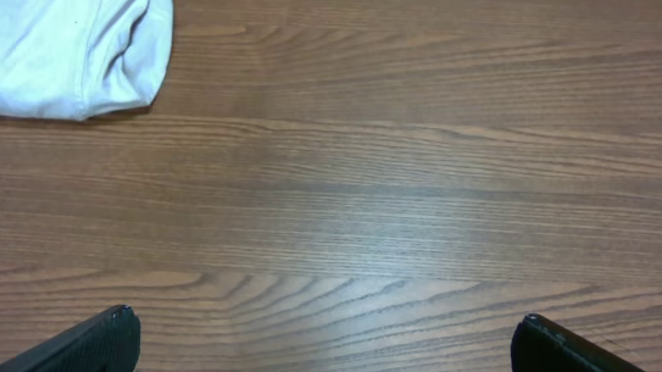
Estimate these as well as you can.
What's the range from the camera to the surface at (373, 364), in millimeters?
335
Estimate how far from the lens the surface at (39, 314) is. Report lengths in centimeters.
33.8
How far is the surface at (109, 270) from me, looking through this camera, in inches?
13.9
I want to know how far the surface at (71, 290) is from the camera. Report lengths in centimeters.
34.6
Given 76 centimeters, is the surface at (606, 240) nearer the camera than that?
yep
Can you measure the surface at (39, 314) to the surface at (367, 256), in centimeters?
29.2
